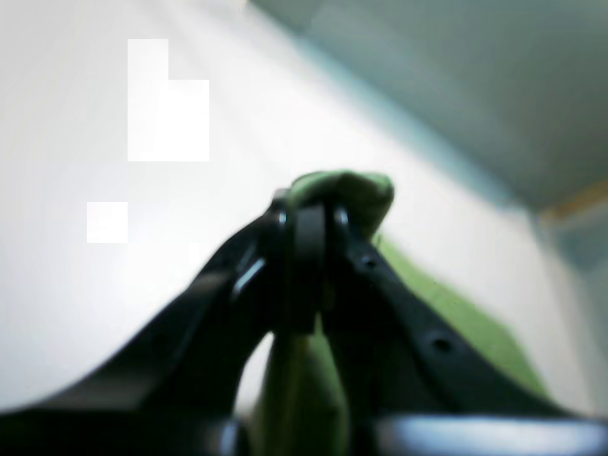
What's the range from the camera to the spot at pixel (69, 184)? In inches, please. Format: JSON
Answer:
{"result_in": 9.9}
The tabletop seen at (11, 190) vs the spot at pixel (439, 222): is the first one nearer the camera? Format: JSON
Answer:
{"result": true}
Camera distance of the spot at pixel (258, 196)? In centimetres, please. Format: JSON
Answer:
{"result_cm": 35.0}
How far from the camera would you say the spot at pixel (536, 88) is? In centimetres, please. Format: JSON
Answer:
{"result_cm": 58.4}
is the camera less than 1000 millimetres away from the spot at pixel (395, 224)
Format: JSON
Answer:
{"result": true}
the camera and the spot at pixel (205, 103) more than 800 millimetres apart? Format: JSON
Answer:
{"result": false}
